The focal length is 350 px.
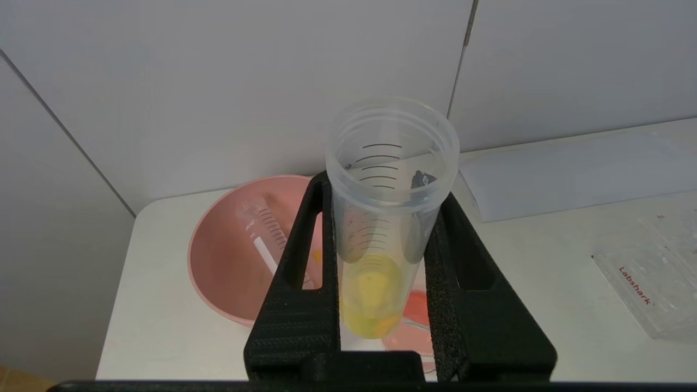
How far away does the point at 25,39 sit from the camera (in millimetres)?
271

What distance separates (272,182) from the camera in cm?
35.2

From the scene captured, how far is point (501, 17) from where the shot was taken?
1.116ft

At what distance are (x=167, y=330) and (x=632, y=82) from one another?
604 millimetres

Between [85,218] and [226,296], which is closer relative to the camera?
[226,296]

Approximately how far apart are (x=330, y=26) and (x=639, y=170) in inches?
16.64

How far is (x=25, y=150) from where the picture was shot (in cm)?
34.0

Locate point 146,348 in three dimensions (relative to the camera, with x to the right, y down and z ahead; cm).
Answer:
(-18.4, 14.3, 32.2)

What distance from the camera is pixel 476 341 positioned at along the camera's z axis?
66 millimetres

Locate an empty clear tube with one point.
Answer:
[262,235]

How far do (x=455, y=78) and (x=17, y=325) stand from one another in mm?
775

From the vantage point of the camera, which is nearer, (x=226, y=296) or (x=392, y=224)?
(x=392, y=224)

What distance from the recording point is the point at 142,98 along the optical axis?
32.8cm

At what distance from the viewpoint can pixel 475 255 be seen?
0.287 feet

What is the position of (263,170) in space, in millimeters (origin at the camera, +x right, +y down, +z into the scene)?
(-100, -28, 432)

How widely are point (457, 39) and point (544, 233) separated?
22.8cm

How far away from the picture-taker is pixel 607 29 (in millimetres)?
372

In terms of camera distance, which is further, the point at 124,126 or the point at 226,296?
the point at 124,126
